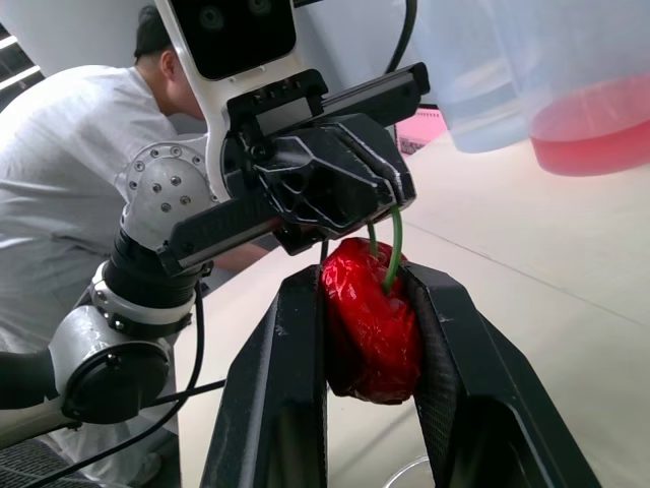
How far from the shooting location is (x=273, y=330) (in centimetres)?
6.6

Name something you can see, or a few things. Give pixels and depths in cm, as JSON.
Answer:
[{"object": "green stem", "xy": [396, 251], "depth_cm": 8.5}]

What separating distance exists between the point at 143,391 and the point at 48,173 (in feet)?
2.33

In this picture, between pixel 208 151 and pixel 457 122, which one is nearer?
pixel 208 151

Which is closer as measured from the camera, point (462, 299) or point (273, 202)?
point (462, 299)

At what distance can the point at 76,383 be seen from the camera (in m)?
0.24

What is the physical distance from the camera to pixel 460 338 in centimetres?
6.3

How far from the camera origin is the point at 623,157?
1.456 feet

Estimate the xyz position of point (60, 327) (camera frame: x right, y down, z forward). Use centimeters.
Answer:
(-17.5, 5.5, 26.1)

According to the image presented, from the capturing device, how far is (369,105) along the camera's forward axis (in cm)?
15.3

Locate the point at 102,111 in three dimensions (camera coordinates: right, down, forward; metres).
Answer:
(-0.447, -0.266, 0.793)

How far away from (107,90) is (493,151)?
759mm

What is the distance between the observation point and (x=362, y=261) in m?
0.08

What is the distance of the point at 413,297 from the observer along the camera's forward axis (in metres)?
0.08

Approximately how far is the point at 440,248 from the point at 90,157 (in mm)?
702

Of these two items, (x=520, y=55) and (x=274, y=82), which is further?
(x=520, y=55)

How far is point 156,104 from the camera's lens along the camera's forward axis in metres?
0.87

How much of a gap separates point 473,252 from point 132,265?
35.6 centimetres
